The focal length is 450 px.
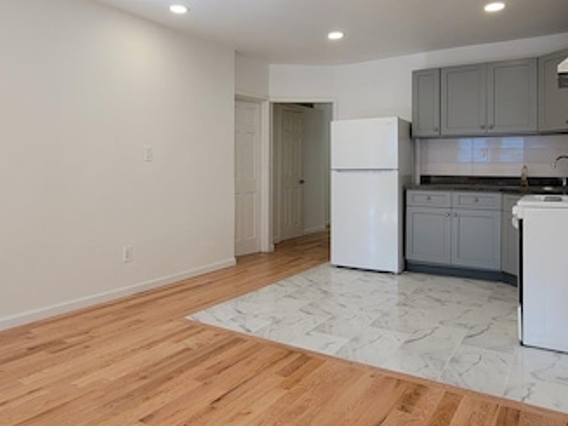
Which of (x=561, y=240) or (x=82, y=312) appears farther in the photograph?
(x=82, y=312)

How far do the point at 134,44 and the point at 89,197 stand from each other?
1452mm

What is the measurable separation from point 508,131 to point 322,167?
3603 mm

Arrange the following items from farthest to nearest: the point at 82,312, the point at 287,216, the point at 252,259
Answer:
the point at 287,216, the point at 252,259, the point at 82,312

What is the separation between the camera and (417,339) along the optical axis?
3.10 m

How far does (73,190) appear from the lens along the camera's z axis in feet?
11.4

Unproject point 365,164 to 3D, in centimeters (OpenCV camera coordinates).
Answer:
(87, -57, 495)

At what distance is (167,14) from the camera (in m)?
3.83

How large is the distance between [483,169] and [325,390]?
3.75 meters

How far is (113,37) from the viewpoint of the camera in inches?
144

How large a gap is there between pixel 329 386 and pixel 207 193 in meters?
2.88

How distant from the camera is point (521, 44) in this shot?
16.0 feet

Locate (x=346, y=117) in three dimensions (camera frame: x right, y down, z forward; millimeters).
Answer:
(798, -1301, 5903)

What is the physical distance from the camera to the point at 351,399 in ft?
7.60

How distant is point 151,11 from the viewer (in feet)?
12.2

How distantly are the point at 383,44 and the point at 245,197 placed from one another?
8.24 feet

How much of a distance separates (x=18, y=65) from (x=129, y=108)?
1023 millimetres

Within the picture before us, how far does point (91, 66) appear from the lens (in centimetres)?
350

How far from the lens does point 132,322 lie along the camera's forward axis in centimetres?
331

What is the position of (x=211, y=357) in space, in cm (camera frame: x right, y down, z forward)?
(-46, 85, 275)

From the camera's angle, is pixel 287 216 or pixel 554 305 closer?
pixel 554 305

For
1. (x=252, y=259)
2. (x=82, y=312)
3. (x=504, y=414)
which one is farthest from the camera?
(x=252, y=259)

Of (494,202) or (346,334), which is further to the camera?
(494,202)
